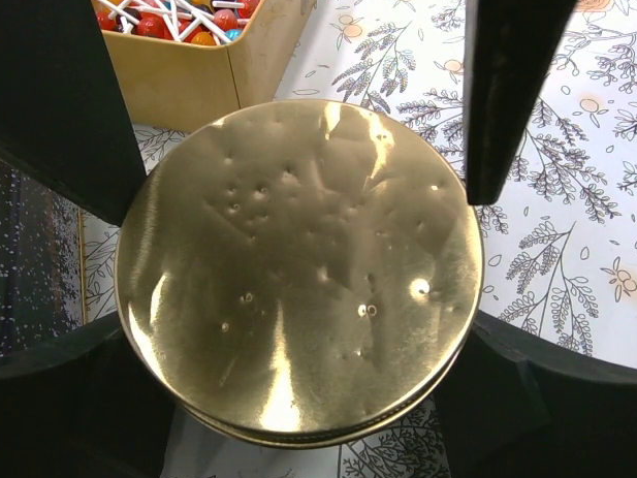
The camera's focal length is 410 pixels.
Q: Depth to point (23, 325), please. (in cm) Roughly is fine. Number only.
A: 11
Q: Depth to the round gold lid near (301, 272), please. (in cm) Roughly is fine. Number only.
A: 9
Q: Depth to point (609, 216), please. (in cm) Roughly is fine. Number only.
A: 17
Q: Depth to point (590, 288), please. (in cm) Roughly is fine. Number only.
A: 16
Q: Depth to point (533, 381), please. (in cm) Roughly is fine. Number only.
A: 7
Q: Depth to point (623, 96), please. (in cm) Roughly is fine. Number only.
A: 21
